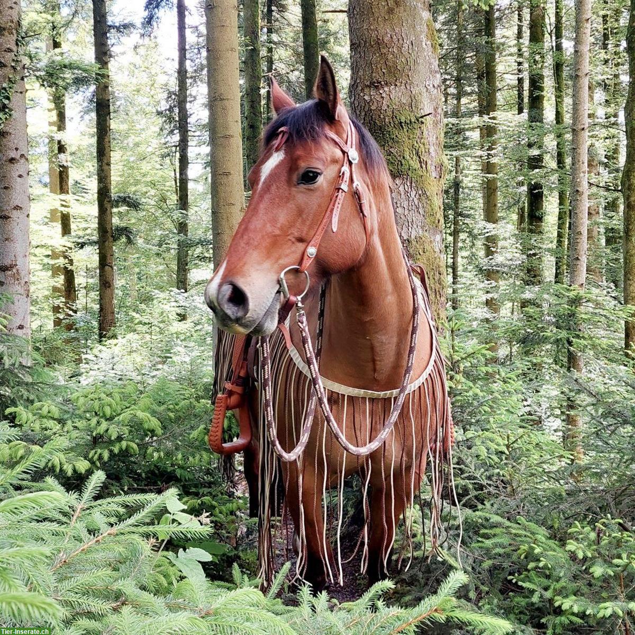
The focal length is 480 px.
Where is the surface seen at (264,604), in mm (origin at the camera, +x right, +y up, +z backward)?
(-140, -759, -1266)

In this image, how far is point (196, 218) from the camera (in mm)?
19266

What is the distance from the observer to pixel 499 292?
28.0ft

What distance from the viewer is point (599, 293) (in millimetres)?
4828

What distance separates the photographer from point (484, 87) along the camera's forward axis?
11172 mm

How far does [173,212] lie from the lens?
36.6ft

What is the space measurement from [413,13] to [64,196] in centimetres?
1182

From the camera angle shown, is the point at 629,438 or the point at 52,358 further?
the point at 52,358

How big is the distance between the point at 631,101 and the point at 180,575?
6.93 m

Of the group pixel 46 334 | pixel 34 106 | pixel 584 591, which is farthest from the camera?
pixel 46 334

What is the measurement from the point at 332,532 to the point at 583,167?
5.34 meters

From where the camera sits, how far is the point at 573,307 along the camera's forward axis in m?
4.81

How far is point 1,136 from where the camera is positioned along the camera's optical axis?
14.8ft

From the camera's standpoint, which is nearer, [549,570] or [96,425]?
[549,570]

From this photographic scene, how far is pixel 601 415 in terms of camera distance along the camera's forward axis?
2.80m

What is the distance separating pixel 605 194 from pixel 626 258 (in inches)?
194

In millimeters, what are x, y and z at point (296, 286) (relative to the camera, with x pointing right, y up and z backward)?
(-75, 107, -1670)

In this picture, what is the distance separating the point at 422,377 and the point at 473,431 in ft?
3.26

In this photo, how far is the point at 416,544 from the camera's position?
2775 millimetres

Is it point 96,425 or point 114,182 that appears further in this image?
point 114,182

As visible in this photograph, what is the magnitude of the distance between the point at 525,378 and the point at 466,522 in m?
2.86

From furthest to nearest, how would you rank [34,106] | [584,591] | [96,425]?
[34,106] > [96,425] > [584,591]

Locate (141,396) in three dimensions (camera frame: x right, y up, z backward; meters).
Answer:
(-1.18, -0.53, -3.20)
